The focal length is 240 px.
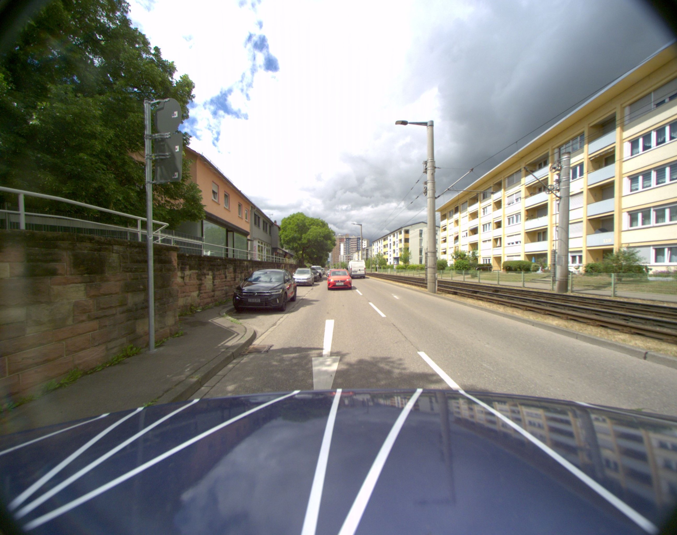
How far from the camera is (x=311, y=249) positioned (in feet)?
97.8

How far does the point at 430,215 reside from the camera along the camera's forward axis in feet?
43.0

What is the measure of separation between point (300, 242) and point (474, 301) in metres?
21.6

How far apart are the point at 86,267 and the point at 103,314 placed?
700 millimetres

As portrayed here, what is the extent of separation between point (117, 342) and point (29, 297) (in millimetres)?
1279

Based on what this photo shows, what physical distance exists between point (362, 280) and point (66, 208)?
25289 mm

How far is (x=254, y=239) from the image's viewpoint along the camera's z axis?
2492 centimetres

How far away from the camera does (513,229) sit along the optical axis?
1204 inches

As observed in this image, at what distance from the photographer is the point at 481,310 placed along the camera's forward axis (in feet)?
26.5

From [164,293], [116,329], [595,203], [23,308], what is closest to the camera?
[23,308]

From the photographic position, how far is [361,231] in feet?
146

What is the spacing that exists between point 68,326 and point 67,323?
0.05 meters

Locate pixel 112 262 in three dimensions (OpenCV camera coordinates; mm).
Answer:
(-3376, -115, 3536)

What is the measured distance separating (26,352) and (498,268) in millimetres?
41517

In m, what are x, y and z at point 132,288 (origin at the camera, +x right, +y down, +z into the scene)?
(-3.38, 0.30, 3.87)

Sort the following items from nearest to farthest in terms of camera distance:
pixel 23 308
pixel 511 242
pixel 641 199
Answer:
pixel 23 308 → pixel 641 199 → pixel 511 242

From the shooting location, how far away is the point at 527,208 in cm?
2784

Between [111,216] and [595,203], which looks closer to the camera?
[111,216]

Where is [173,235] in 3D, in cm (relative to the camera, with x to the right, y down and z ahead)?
(-763, -160, 1089)

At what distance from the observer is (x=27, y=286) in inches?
100

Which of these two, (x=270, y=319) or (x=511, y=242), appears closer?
(x=270, y=319)

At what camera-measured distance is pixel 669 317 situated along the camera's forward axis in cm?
803

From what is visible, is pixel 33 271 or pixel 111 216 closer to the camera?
pixel 33 271
